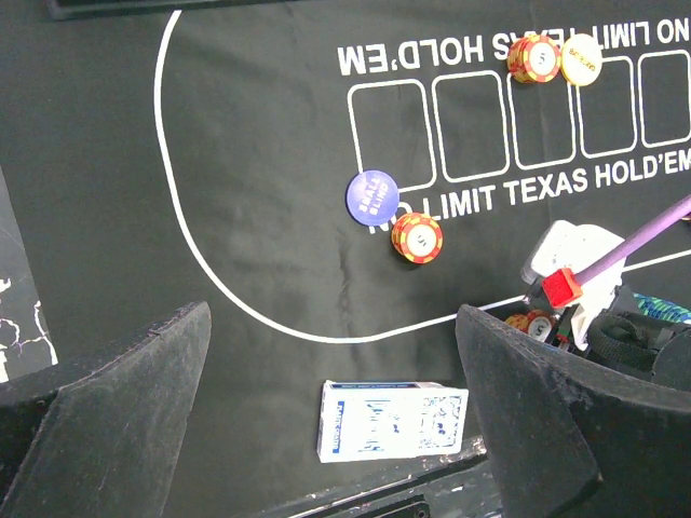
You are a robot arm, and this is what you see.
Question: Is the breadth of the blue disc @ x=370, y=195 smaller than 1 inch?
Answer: No

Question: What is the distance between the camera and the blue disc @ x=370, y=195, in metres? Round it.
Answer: 0.36 metres

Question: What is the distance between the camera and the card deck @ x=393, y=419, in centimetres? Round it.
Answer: 38 centimetres

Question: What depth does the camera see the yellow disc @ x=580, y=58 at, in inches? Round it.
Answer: 16 inches

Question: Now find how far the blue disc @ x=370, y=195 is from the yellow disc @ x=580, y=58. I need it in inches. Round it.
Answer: 10 inches

